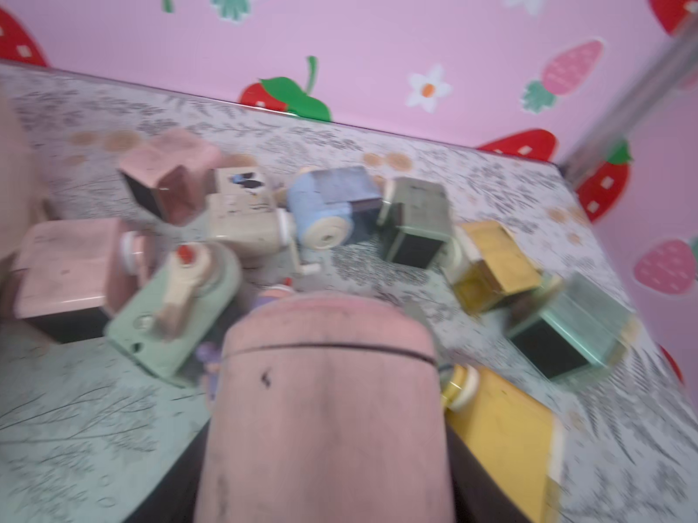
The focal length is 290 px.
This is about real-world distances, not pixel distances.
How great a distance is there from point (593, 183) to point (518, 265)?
0.342 m

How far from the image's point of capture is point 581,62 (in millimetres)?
402

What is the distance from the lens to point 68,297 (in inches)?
7.04

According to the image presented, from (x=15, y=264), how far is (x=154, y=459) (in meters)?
0.157

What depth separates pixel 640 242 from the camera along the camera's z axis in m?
0.434

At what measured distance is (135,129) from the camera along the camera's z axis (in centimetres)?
35.6

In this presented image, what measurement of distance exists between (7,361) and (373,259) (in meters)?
0.316

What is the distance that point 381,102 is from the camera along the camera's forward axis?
0.451 metres

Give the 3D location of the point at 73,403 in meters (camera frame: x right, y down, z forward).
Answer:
(-0.198, 0.095, 0.194)

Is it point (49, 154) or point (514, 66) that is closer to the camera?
point (49, 154)

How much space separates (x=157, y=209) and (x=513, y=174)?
48.4 centimetres

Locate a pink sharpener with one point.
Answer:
(326,397)

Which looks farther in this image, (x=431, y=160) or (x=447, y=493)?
(x=431, y=160)

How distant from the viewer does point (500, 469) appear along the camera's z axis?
197 millimetres

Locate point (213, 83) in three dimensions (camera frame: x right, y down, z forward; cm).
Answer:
(-21.3, -26.1, 43.8)

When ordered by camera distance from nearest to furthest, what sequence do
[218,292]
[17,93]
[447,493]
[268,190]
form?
[447,493] → [218,292] → [268,190] → [17,93]

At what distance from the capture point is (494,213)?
1.345 ft

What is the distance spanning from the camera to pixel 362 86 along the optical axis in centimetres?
43.6
